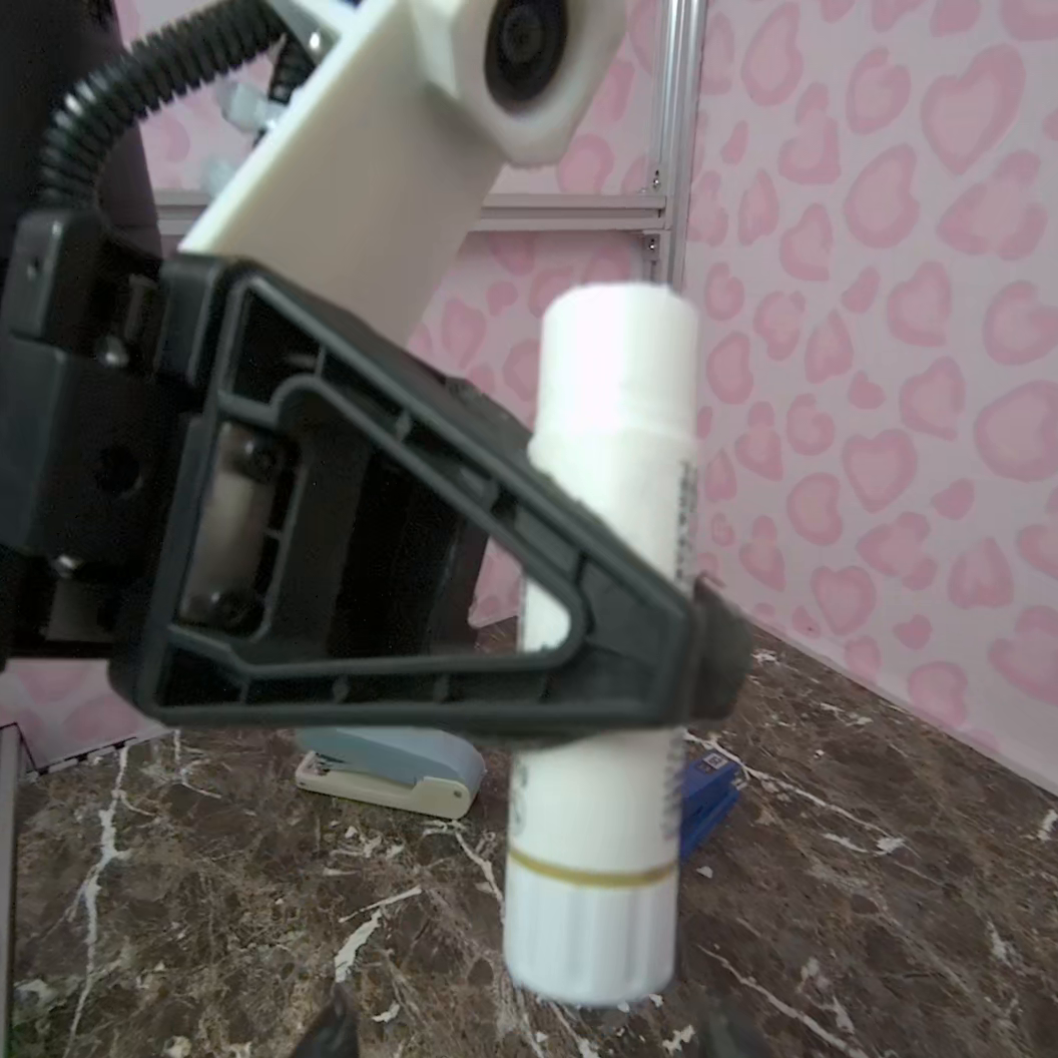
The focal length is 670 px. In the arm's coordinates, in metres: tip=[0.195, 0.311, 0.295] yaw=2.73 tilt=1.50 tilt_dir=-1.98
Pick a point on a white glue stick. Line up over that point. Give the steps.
White glue stick: at (598, 819)
Going straight down, the gripper lands at: (516, 988)
Offset right in the picture ≈ 0.012 m
Offset up in the picture ≈ 0.008 m
Picture right, in the arm's axes = (cos(yaw), sin(yaw)) = (cos(2.73), sin(2.73)) = (-0.916, 0.400)
Picture up, in the arm's axes = (-sin(yaw), cos(yaw)) = (-0.400, -0.916)
Move = offset right × picture right + offset up × picture up = 0.012 × (-0.916, 0.400) + 0.008 × (-0.400, -0.916) = (-0.014, -0.003) m
Target = tip + move = (0.195, 0.311) + (-0.014, -0.003) = (0.181, 0.308) m
Distance to move = √((-0.014)² + (-0.003)²) = 0.014 m
Lined up before moving (within 0.02 m)? 0.014 < 0.02, so yes
